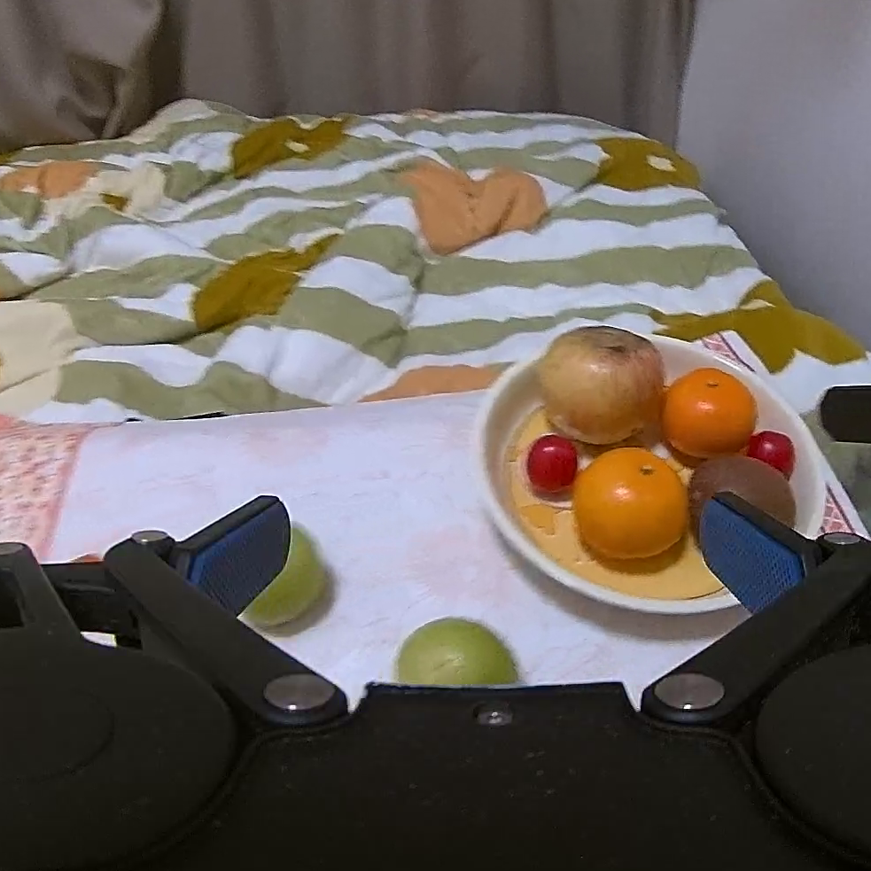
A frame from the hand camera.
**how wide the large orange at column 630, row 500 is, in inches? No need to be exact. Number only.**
2

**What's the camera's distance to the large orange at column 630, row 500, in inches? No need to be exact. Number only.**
12

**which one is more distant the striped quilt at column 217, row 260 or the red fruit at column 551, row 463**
striped quilt

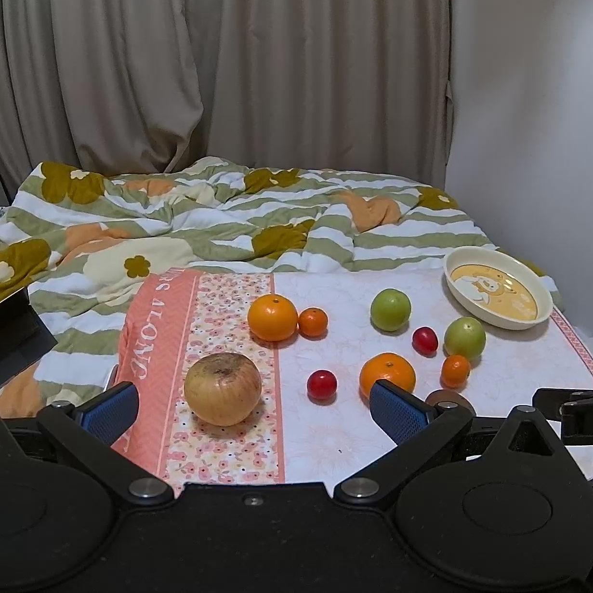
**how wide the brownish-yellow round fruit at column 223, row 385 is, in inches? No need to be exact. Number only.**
3

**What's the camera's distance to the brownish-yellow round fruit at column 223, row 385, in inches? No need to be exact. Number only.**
12

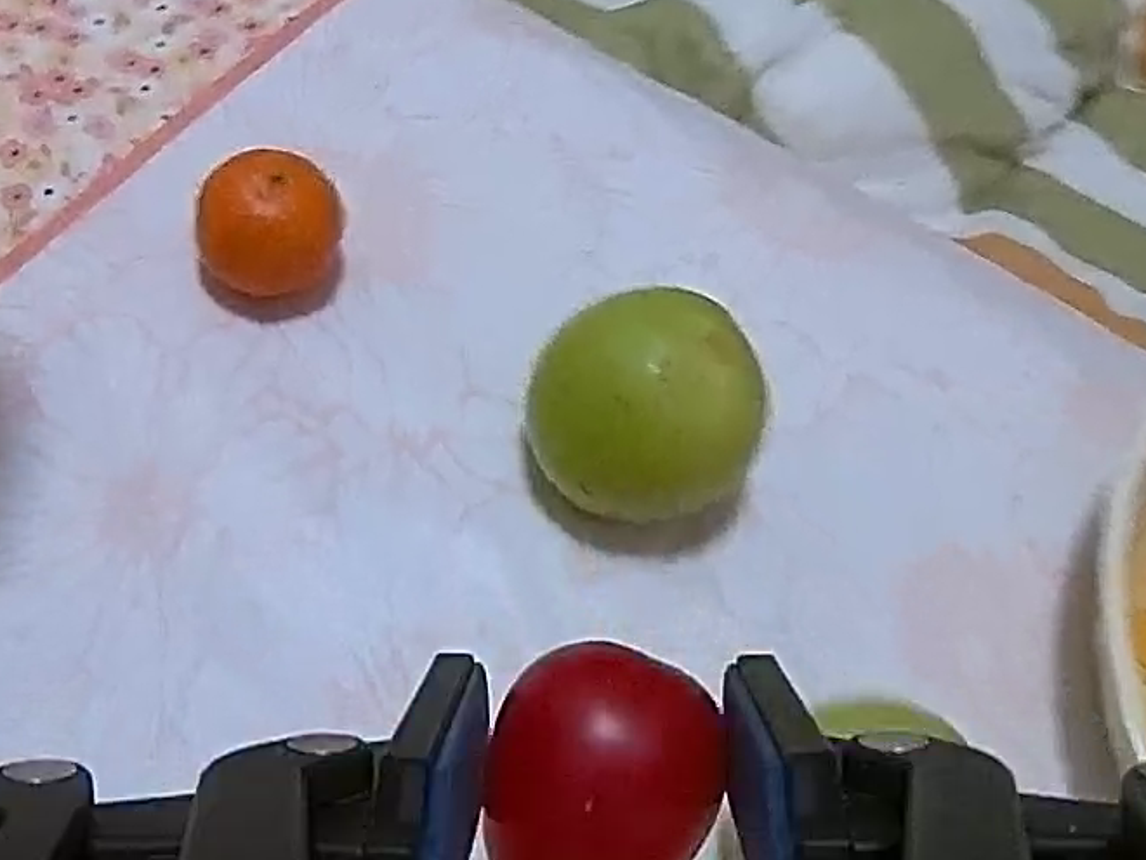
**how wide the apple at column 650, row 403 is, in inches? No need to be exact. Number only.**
2

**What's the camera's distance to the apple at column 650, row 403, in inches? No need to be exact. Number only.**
11

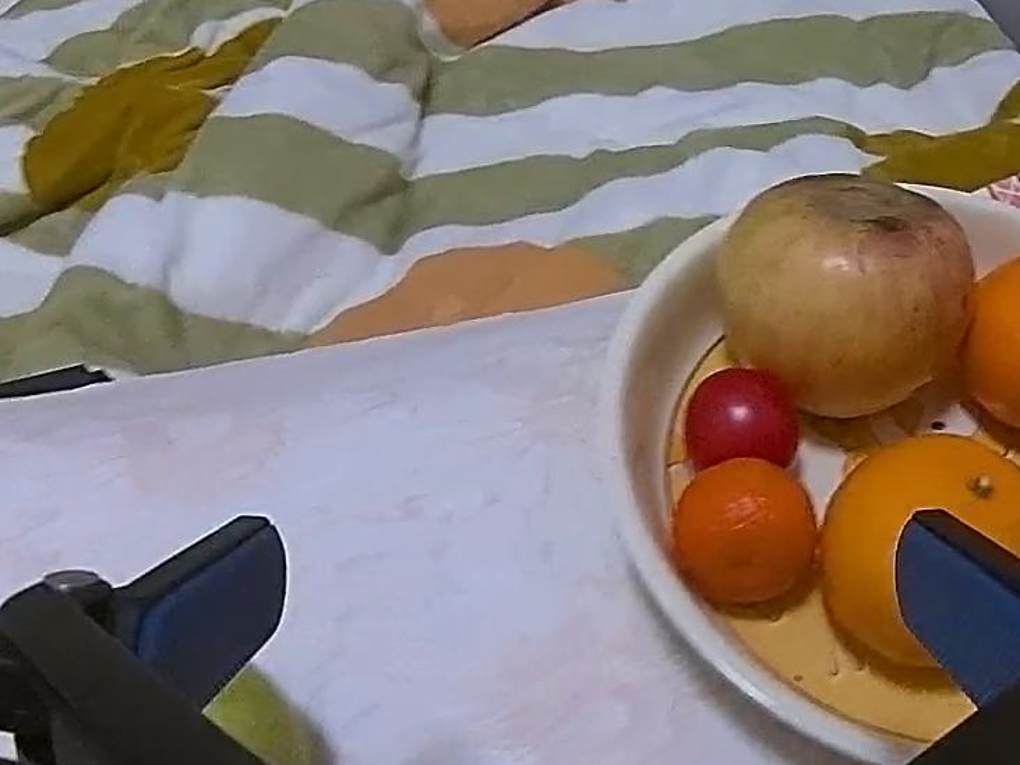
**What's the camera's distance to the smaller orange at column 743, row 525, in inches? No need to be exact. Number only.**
9

